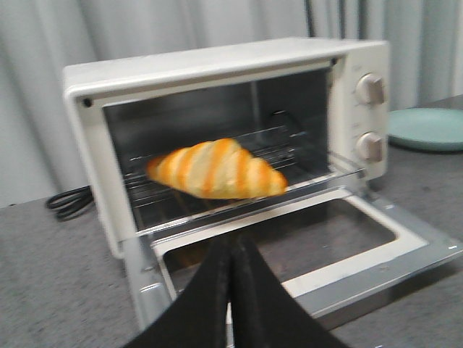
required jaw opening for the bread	5.8 cm.
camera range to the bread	33.3 cm.
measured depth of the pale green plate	65.3 cm.
